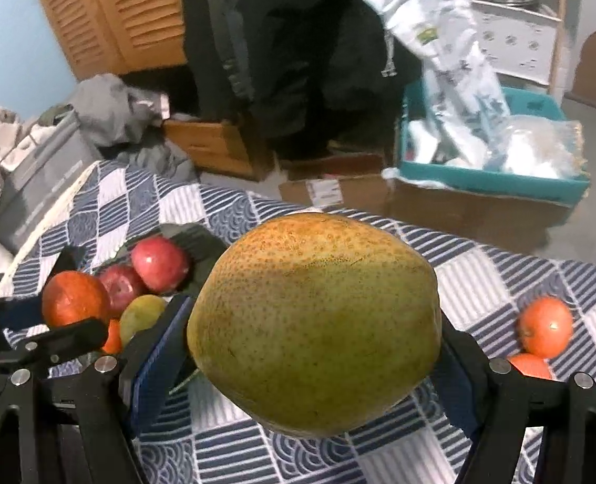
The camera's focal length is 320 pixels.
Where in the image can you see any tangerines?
column 544, row 326
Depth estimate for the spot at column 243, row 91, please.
636 mm
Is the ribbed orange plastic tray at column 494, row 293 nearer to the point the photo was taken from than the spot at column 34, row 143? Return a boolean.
I can't answer that: there isn't a ribbed orange plastic tray in the photo.
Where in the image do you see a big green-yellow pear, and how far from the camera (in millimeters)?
column 316, row 321, 77 mm
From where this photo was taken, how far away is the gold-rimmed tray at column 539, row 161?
This image doesn't seem to have a gold-rimmed tray in it.
